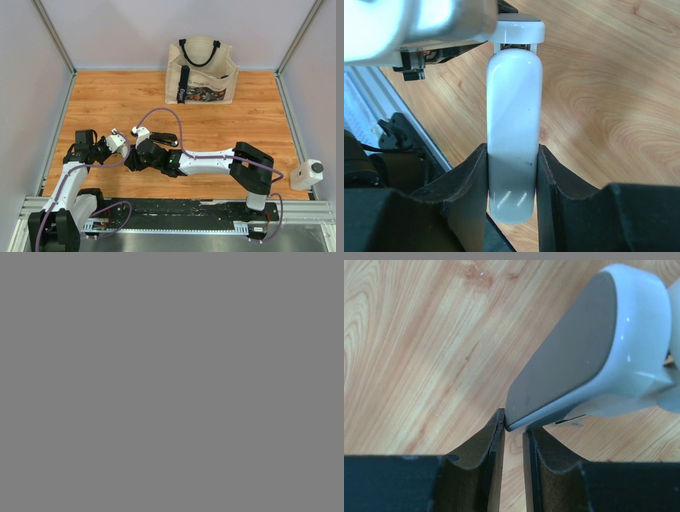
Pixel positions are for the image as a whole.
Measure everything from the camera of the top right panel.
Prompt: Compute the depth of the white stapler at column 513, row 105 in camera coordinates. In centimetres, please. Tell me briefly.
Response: 11.3cm or so.

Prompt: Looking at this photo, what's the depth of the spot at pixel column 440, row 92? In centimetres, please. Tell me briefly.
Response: Depth: 31.2cm.

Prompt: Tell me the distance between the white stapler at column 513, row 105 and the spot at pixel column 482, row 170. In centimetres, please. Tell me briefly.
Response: Roughly 3.7cm.

